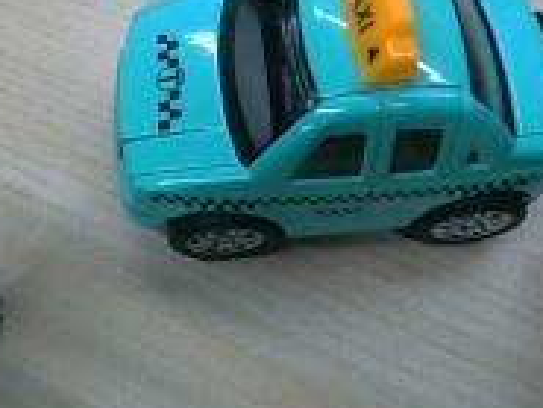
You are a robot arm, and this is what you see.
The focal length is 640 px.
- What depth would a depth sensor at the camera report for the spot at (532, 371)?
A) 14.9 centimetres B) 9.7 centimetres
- B
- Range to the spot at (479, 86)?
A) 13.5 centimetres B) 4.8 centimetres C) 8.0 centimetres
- C
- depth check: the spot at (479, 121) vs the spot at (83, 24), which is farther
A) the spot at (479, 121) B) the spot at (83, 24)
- B
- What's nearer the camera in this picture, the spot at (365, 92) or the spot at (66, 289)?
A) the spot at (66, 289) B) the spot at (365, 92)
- B
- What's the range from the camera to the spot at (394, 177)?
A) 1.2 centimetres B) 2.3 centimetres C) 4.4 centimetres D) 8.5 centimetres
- D
